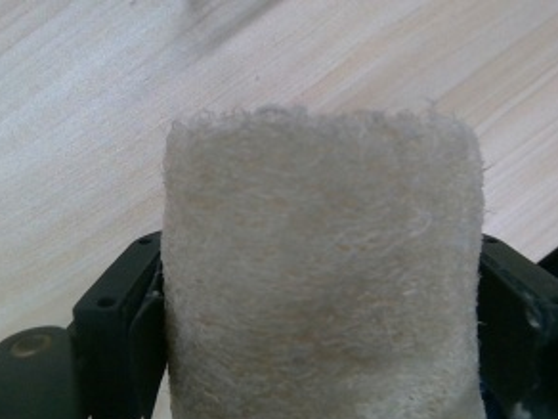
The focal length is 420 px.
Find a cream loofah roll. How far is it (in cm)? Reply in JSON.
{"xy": [321, 217], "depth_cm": 6.2}
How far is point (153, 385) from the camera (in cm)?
7.7
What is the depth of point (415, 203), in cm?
6.3
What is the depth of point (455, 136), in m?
0.064
